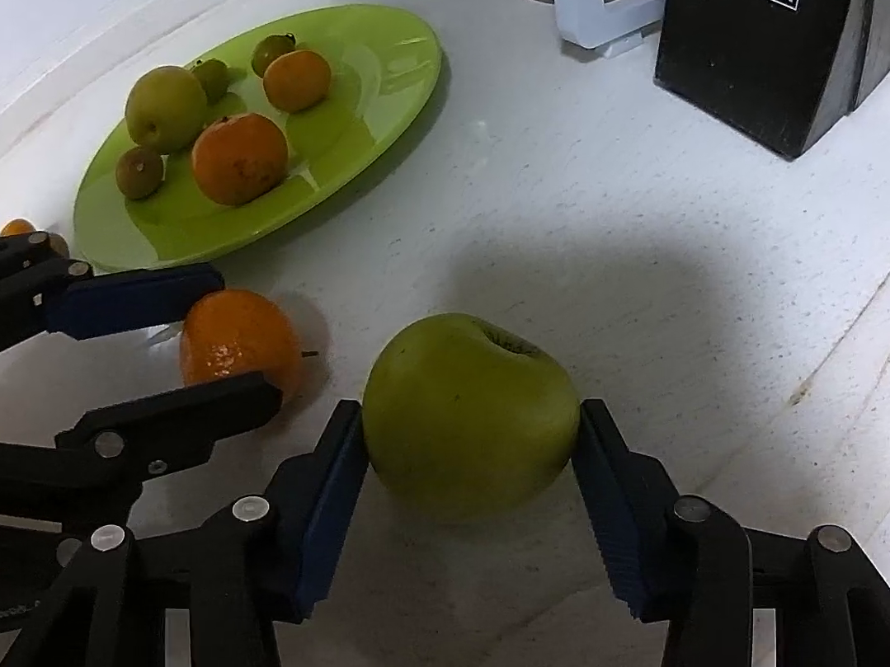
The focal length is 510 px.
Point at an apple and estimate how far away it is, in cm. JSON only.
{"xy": [469, 415], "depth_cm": 9.4}
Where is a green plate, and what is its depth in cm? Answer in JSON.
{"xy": [382, 55], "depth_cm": 25.2}
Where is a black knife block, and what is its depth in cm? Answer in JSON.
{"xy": [781, 29], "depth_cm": 14.8}
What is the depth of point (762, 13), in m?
0.151
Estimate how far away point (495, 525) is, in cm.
12.1
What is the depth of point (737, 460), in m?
0.118
